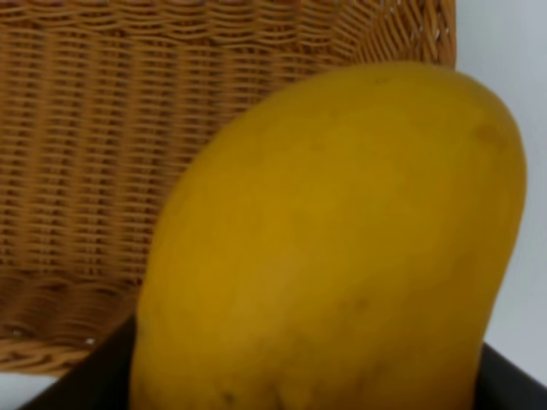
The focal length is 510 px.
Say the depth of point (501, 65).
28.7 cm

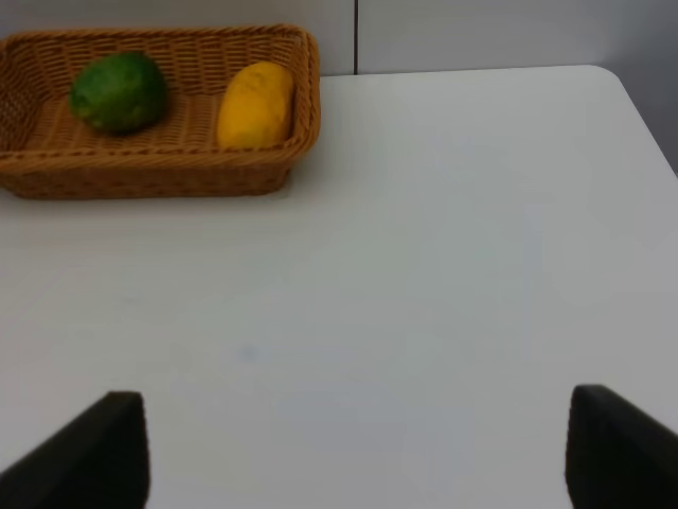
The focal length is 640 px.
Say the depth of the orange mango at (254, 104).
51.6 cm

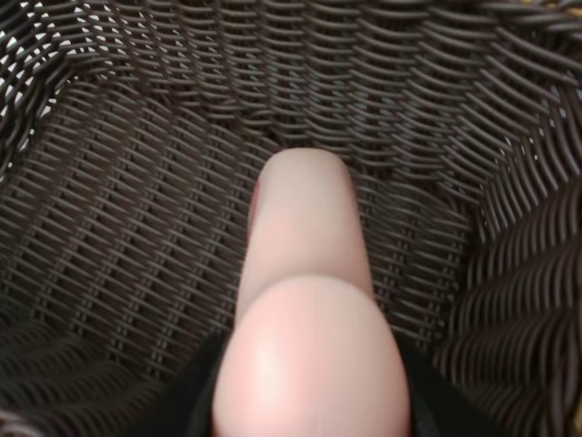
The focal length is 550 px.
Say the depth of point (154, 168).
27.3 cm

